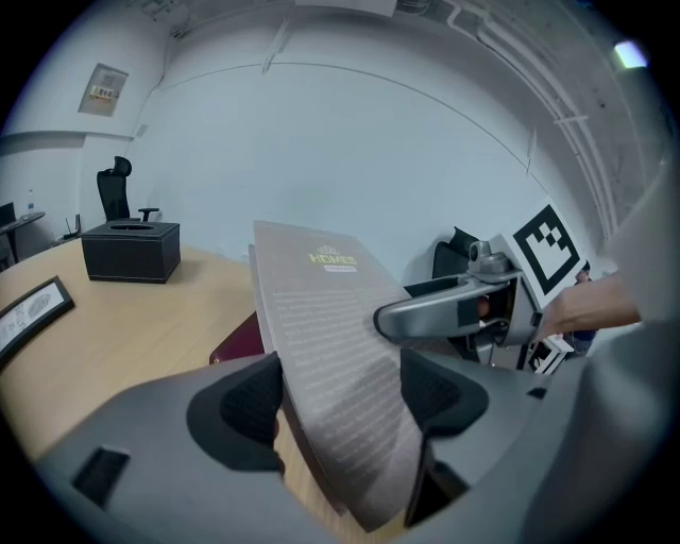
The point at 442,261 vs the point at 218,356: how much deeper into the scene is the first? 36 inches
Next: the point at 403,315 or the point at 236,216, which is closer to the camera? the point at 403,315
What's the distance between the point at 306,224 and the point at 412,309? 46 inches
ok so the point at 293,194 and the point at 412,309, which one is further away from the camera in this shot the point at 293,194
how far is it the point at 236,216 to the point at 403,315 58 inches
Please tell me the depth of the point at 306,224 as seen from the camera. 46 inches
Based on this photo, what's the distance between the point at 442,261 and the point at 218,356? 49 inches
